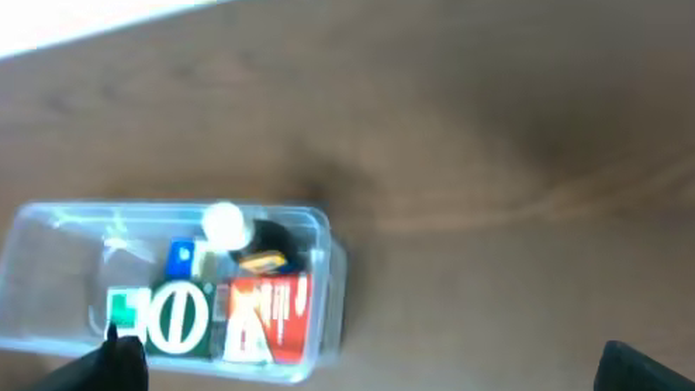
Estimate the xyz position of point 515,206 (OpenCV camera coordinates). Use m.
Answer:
(0.155, 0.010, 0.411)

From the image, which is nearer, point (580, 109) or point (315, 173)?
point (580, 109)

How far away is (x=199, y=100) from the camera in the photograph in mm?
563

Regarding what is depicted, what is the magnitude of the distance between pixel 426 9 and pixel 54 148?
0.501 m

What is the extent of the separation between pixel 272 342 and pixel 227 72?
1.123ft

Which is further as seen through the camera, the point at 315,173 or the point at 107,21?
the point at 107,21

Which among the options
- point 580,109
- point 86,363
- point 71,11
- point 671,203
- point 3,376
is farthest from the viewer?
point 71,11

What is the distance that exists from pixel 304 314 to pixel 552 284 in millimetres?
212

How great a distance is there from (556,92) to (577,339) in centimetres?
23.1

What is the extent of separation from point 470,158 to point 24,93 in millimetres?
621

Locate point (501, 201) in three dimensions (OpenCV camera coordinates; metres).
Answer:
(0.143, 0.006, 0.417)

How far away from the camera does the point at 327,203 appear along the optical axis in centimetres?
46.9

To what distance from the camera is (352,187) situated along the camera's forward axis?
0.465 meters

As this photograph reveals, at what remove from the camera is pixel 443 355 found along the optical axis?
38.8cm

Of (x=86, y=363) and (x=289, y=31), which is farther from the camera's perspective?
(x=289, y=31)

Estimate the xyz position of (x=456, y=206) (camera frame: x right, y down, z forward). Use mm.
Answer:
(104, 10, 428)

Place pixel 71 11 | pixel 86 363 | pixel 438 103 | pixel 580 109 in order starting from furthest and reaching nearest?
pixel 71 11 > pixel 438 103 > pixel 580 109 > pixel 86 363

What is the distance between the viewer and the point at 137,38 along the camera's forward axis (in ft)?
2.067

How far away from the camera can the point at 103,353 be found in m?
0.083

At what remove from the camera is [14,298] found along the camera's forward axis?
43.2cm

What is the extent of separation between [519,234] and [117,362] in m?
0.373

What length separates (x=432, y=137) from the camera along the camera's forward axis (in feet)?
1.501

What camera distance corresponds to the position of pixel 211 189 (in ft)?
1.693
